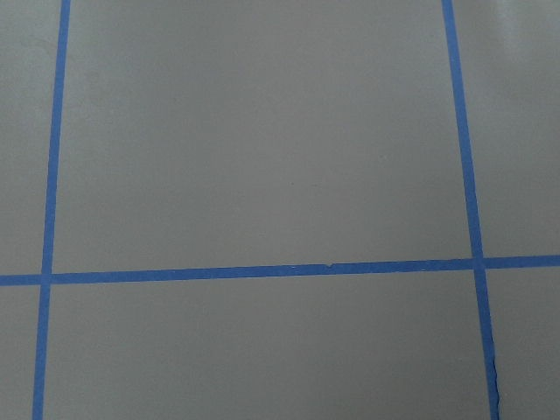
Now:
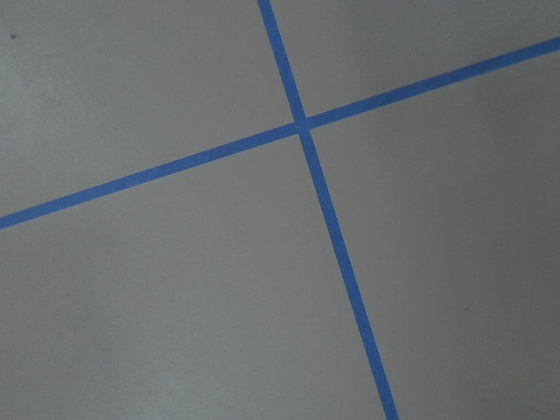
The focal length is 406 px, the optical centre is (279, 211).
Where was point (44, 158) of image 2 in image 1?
out of view
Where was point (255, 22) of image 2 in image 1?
[43, 182]
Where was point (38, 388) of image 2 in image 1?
out of view
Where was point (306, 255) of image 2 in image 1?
[14, 394]
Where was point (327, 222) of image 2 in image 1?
[41, 369]
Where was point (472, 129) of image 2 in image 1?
[184, 323]
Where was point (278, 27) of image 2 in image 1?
[59, 192]
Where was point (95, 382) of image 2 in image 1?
out of view
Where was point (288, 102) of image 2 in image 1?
[45, 255]
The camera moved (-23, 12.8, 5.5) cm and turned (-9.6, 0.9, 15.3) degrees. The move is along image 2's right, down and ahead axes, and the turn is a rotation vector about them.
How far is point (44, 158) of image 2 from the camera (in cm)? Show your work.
Match in image 1: out of view, so can't triangulate
Estimated depth: about 35.7 cm
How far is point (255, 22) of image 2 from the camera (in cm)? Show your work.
Match in image 1: (43, 182)
Lens distortion: small
With the camera's turn undone = (43, 182) rotated by (9.6, -0.9, -15.3) degrees = (23, 179)
Disparity in x = 23 - 255 = -232 px
Pixels from centre = 23 - 279 = -256 px
Depth = (focal length * move right - pixels from centre * move ahead) / disparity = (406 * (-23) - (-256) * 5.5) / (-232) = (-9338 - (-1408)) / (-232) = -7930 / (-232) = 34.2 cm
